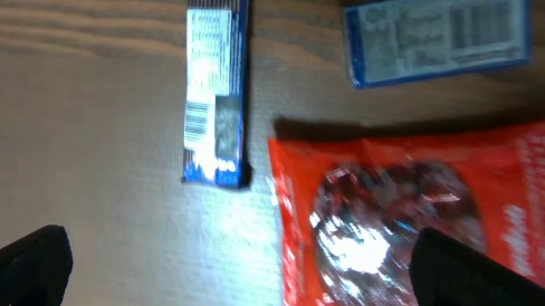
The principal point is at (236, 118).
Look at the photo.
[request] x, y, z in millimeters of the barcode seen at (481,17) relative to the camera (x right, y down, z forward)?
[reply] (106, -44, 156)
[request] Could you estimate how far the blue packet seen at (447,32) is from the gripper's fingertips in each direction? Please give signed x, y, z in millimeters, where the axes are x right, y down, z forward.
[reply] (93, -71, 64)
